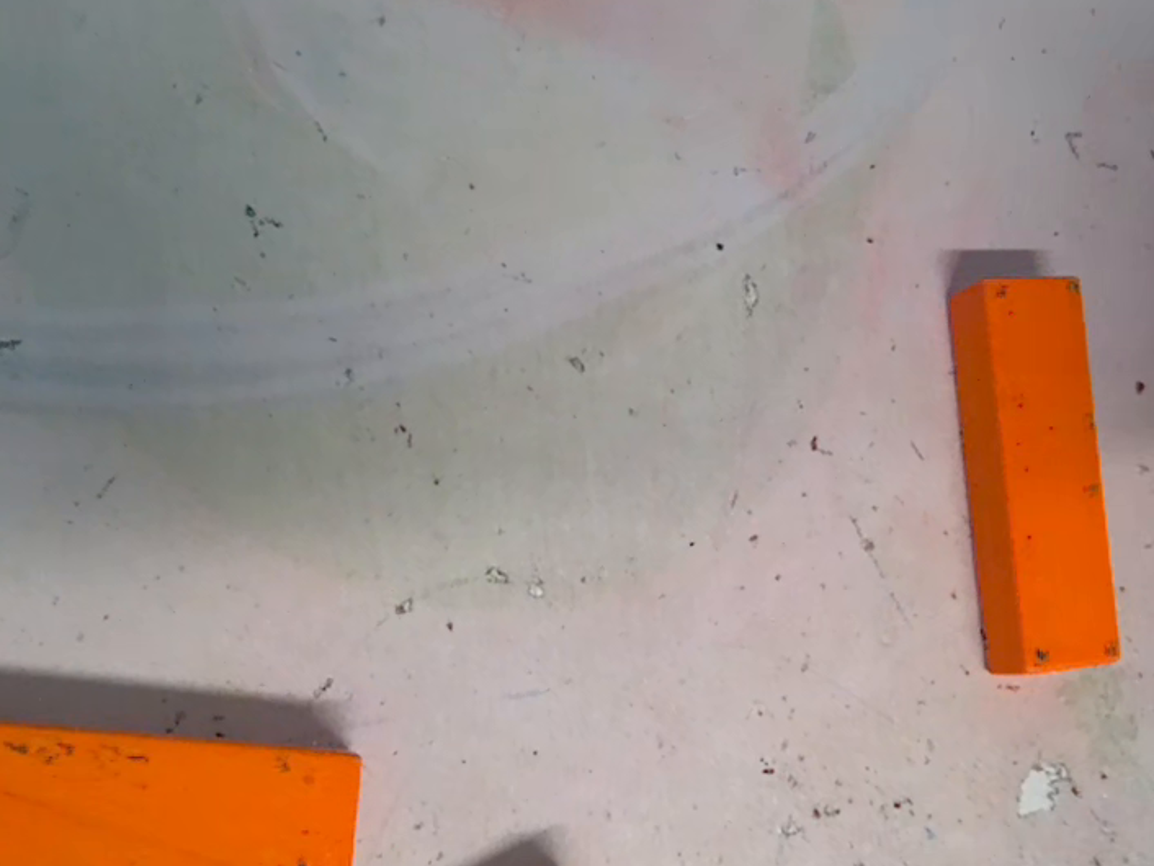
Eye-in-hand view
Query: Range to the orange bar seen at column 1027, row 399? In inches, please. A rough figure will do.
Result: 10 inches
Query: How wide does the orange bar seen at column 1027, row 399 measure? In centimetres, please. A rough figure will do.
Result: 3 centimetres
